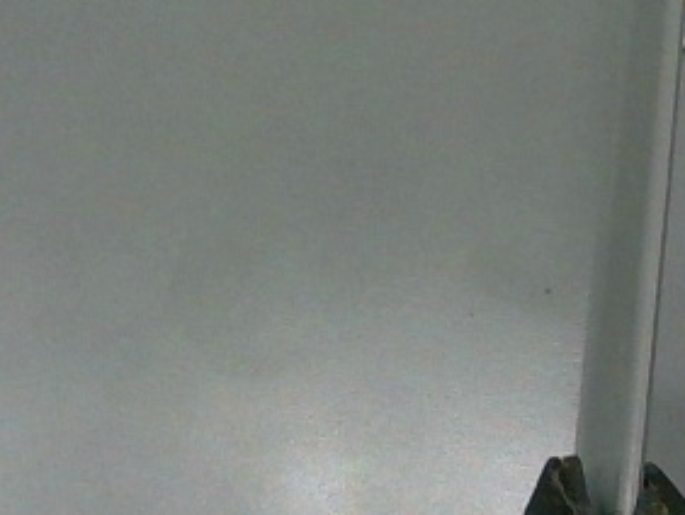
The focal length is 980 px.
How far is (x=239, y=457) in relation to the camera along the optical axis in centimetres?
12.2

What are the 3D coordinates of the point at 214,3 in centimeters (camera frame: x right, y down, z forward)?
(-1.9, -3.9, 15.7)

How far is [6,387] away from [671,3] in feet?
0.335

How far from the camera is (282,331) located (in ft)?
0.416

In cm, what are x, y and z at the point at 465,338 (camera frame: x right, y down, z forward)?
(1.5, 1.0, 11.6)

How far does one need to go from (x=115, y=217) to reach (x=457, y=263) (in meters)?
0.053

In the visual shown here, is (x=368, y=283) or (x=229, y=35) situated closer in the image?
(x=368, y=283)

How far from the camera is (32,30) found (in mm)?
171

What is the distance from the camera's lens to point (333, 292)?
126 mm

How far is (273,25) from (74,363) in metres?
0.056

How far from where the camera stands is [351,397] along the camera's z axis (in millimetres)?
119

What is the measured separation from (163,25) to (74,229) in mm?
36

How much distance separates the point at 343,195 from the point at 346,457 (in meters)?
0.035

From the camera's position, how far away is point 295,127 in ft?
0.459

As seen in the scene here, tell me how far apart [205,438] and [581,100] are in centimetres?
6.4

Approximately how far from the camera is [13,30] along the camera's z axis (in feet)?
0.566

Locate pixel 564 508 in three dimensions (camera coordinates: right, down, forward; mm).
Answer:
(20, 22, 85)

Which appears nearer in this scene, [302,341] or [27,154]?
[302,341]

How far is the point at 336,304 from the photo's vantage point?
125mm

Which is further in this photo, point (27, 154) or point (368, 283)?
point (27, 154)

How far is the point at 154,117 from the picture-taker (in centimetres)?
15.1
